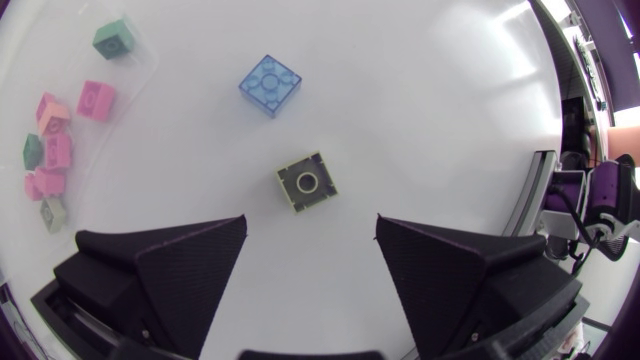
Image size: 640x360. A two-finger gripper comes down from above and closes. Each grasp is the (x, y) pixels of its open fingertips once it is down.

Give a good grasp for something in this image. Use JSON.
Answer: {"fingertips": [[269, 197], [337, 164]]}

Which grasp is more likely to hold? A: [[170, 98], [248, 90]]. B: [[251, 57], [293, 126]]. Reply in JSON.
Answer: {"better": "B", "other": "finger_hits_object"}

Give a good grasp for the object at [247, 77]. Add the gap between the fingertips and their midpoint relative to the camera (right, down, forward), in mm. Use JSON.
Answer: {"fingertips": [[242, 70], [300, 111]], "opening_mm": 55, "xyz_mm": [-29, -53, 156]}

